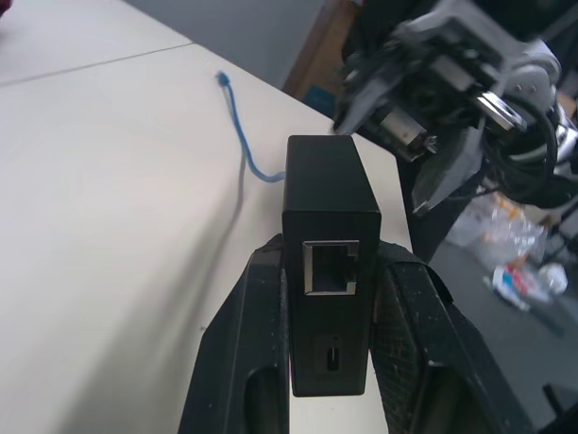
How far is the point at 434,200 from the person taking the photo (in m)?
0.172

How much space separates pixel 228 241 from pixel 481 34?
194mm

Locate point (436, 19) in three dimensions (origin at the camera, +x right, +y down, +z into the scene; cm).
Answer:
(6.5, -8.7, 16.2)

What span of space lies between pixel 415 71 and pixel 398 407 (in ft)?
0.479

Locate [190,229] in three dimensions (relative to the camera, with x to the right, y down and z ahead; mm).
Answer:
(-68, 9, 259)

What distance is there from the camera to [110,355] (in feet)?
0.552

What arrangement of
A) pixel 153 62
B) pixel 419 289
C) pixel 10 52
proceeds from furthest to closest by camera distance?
pixel 153 62 > pixel 10 52 > pixel 419 289

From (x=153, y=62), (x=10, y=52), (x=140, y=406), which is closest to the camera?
(x=140, y=406)

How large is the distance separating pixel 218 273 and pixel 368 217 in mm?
179

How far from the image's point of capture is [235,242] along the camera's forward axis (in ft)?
0.893

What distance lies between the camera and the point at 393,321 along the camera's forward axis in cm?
6.9

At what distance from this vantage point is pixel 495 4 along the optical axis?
15.5 cm

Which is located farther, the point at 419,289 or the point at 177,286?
the point at 177,286

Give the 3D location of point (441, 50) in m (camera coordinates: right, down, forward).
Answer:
(0.066, -0.072, 0.159)

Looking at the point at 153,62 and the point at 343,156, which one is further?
the point at 153,62

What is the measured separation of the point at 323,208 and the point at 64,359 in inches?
5.71

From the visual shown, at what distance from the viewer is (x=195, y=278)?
0.748 ft

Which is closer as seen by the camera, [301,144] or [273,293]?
[273,293]

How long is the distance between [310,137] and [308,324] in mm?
71

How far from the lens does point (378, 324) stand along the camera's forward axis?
80mm

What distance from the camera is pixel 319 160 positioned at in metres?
0.100

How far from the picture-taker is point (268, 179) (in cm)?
37.0

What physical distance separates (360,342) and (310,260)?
0.081 ft
